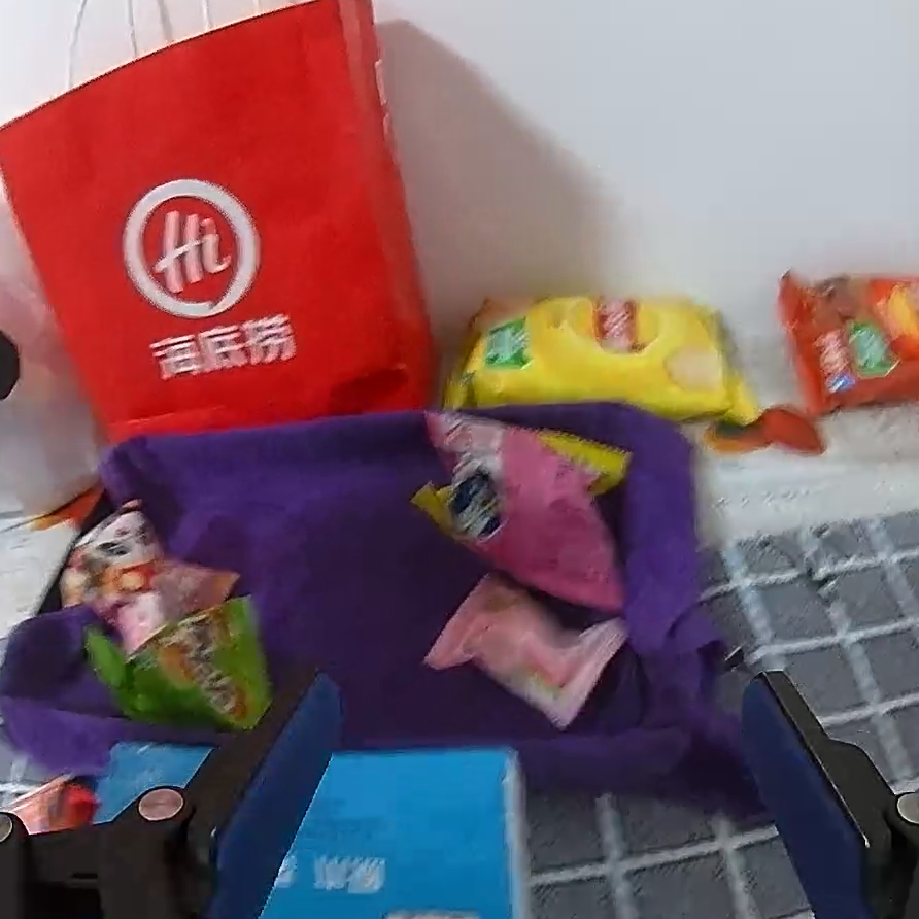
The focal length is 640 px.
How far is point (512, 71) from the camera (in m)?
0.335
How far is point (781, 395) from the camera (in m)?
0.421
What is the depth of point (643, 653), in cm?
25.1
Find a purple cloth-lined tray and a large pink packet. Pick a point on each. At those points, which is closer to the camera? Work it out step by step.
Purple cloth-lined tray: pixel (352, 579), depth: about 31.3 cm
Large pink packet: pixel (518, 500), depth: about 27.1 cm
Comparison: 27.1 < 31.3
Closer to the camera: large pink packet
